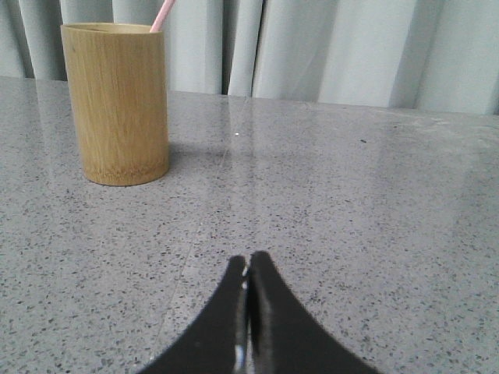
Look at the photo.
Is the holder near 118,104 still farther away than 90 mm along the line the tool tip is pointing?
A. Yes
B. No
A
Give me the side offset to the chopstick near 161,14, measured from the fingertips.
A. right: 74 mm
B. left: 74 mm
B
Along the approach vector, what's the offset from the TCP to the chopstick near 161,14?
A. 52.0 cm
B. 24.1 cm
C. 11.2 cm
B
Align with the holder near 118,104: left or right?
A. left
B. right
A
